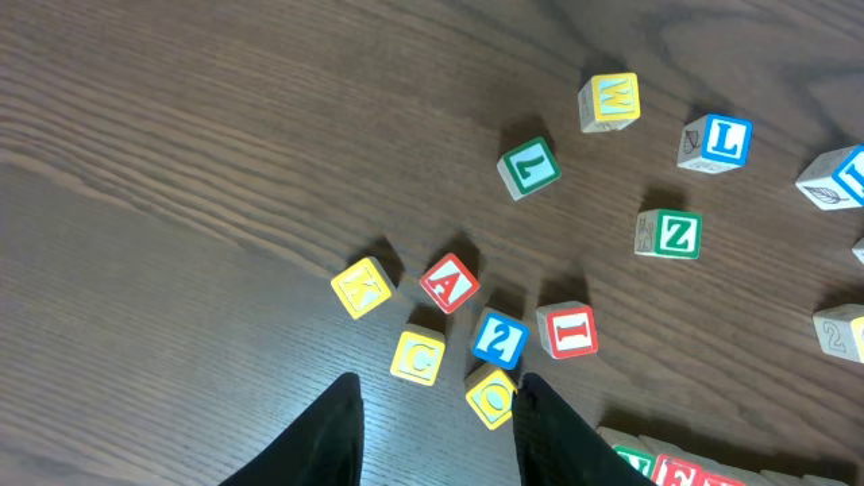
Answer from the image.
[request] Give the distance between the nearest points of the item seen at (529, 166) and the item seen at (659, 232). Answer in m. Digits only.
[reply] 0.065
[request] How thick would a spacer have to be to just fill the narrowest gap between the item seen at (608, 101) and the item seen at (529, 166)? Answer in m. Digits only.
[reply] 0.035
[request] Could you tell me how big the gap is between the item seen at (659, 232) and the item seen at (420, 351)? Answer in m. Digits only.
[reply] 0.144
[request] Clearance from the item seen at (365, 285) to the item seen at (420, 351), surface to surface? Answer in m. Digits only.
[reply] 0.023
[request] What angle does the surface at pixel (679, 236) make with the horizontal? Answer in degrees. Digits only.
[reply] 1
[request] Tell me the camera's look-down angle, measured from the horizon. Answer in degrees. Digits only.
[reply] 89
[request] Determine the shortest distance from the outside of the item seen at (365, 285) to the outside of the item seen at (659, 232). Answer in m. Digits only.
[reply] 0.168
